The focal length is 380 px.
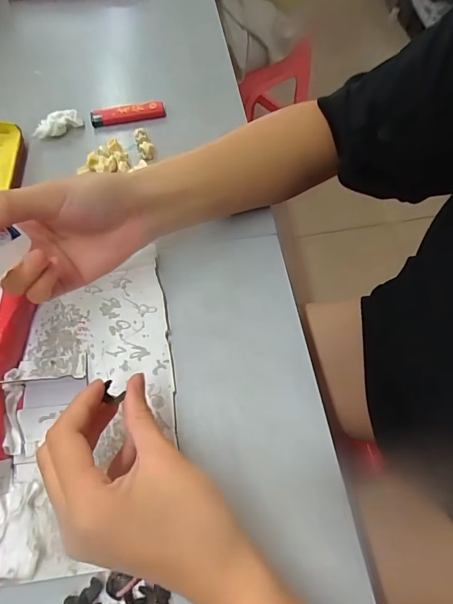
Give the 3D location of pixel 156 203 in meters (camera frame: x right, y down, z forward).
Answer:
(-0.052, -0.070, 0.269)

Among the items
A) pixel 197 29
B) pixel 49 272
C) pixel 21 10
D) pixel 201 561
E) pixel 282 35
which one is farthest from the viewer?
pixel 282 35

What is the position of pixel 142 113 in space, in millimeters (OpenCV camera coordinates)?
(-93, -202, 407)

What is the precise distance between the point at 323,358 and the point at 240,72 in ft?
2.333

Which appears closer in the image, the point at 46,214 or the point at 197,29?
the point at 46,214

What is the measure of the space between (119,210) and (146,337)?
10.0 cm

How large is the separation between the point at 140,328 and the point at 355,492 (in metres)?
0.312

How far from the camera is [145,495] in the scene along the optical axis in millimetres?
172

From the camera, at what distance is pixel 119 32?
543 millimetres

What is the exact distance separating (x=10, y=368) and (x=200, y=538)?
183 millimetres

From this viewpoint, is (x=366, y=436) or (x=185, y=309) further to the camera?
(x=366, y=436)

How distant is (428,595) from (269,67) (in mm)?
1034

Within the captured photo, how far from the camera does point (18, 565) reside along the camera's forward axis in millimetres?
217

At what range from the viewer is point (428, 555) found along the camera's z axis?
37.9cm

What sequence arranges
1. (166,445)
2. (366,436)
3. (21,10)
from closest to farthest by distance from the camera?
(166,445), (366,436), (21,10)

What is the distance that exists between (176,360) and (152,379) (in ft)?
0.078

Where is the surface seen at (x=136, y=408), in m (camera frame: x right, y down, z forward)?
(-0.054, 0.063, 0.216)

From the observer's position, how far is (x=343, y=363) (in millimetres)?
479

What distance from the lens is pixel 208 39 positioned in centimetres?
67.1

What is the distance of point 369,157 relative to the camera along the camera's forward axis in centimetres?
33.9

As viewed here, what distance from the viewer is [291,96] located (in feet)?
3.845

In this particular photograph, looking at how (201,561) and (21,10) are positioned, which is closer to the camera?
(201,561)

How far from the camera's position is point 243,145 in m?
0.317
